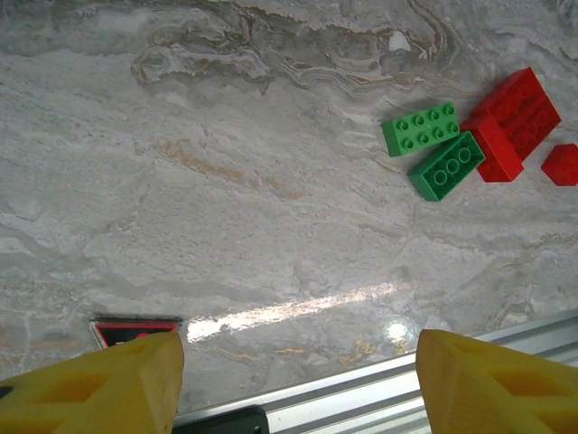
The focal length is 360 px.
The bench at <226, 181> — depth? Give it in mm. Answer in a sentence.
The camera sees the bench at <226, 181> at a depth of 287 mm.
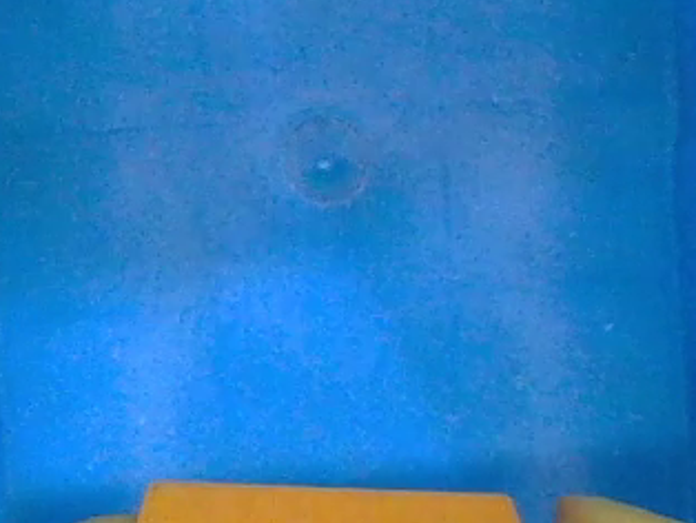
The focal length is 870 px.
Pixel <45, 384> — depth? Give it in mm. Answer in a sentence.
The camera sees pixel <45, 384> at a depth of 158 mm.
